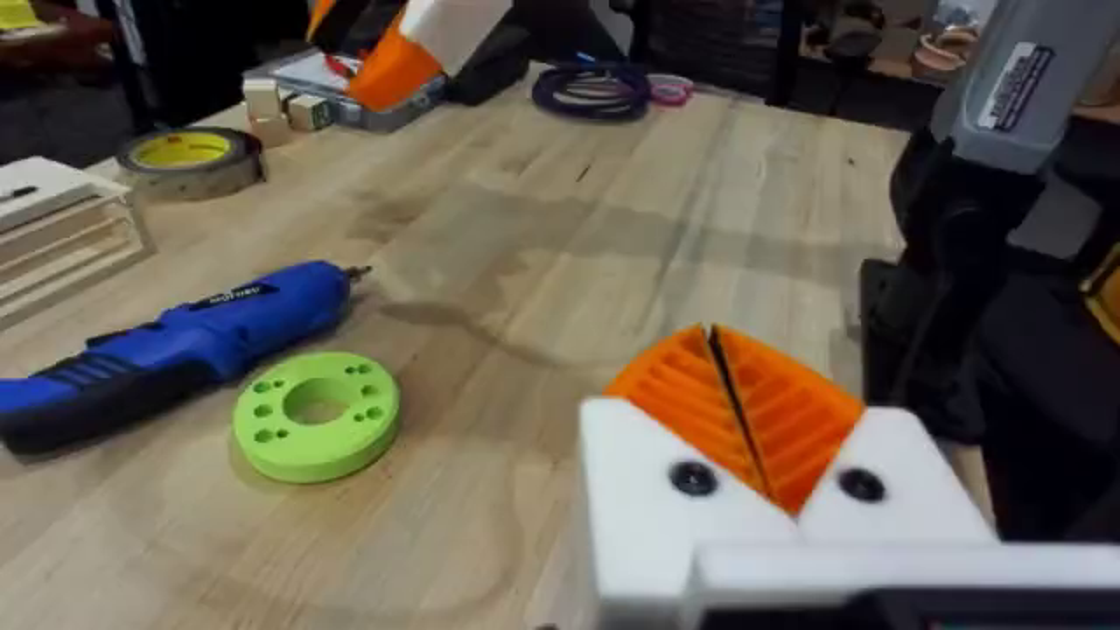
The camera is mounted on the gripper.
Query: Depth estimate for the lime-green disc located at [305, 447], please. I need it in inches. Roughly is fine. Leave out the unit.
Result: 13
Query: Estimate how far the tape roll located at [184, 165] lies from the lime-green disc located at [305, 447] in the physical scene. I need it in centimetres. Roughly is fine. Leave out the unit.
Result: 35
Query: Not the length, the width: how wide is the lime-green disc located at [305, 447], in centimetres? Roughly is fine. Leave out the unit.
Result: 9
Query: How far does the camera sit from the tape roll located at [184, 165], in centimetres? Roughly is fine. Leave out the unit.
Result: 55
